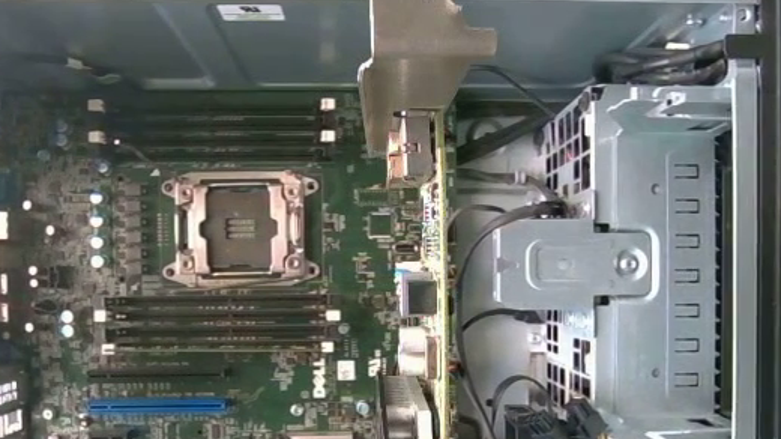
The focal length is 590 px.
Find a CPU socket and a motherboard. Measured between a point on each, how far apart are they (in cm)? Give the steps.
CPU socket: at (241, 220), depth ≈ 39.0 cm
Motherboard: at (217, 242), depth ≈ 38.9 cm
Gap across the image ≈ 2.2 cm
Depth gap = 39.0 - 38.9 = 0.1 cm
Distance = √(gap across the image² + depth gap²) = √(2.2² + 0.1²) = 2.2 cm
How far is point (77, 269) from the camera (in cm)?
38.9
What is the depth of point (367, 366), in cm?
39.7
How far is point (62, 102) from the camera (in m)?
0.383
